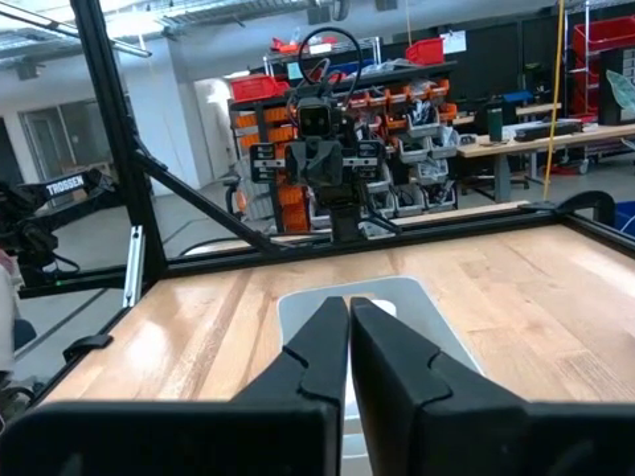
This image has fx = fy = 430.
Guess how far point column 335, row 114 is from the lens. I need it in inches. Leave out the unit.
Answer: 23.7
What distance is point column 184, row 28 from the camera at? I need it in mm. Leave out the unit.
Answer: 4620
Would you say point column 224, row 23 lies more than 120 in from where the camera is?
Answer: yep
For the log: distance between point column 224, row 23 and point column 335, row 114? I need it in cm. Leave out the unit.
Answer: 464.5
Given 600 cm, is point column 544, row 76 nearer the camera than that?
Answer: yep
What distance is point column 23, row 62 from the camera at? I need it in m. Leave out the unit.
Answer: 4.388
